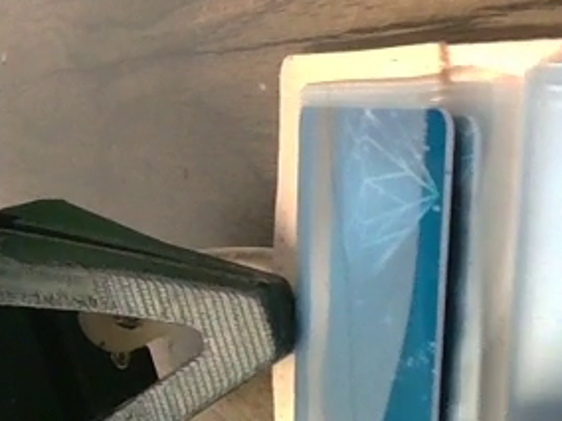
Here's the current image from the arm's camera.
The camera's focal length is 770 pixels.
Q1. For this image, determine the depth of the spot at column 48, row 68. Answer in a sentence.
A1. The depth is 42.2 cm.

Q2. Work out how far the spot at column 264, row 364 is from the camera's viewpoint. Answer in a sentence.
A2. It's 15.2 cm away.

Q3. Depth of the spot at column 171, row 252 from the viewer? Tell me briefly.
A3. Somewhere near 16.6 cm.

